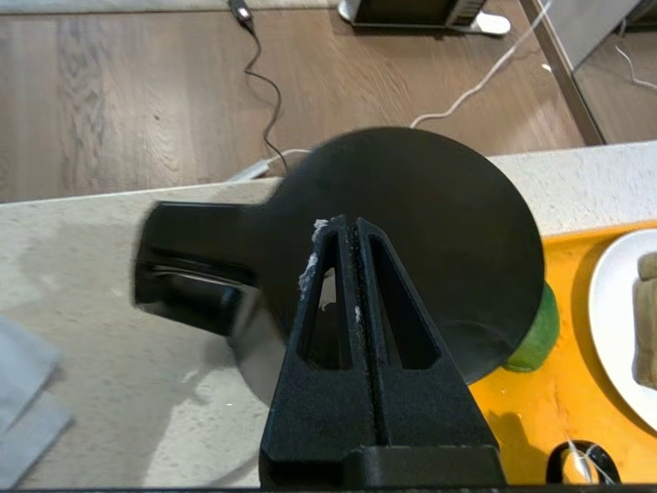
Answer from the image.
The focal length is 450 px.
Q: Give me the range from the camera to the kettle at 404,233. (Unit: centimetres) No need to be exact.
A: 19 centimetres
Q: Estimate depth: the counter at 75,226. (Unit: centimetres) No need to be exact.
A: 35 centimetres
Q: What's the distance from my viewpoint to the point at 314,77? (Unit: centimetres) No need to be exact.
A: 151 centimetres
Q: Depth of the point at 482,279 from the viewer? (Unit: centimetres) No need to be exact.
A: 19 centimetres
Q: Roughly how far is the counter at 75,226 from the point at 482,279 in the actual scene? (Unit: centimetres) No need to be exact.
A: 32 centimetres
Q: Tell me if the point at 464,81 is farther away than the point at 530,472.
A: yep
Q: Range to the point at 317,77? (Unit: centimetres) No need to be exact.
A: 151 centimetres
